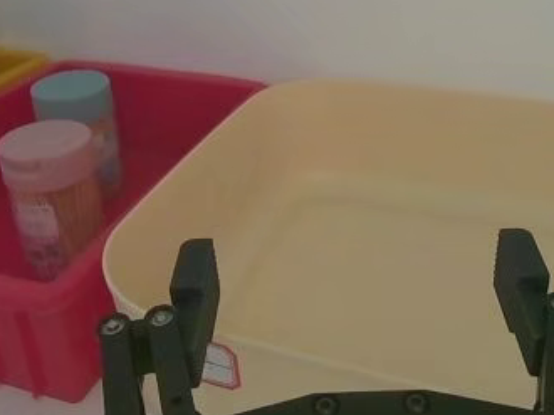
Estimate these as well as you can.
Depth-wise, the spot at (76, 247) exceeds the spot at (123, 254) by 8.3cm.
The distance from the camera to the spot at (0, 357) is 31.9cm.
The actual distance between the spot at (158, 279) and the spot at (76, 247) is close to 8.4cm.
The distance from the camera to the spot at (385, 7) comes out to 40.5cm.
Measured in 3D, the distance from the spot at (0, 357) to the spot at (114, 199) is 16.6cm.
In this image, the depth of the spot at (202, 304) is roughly 16.1cm.
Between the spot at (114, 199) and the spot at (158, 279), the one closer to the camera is the spot at (158, 279).
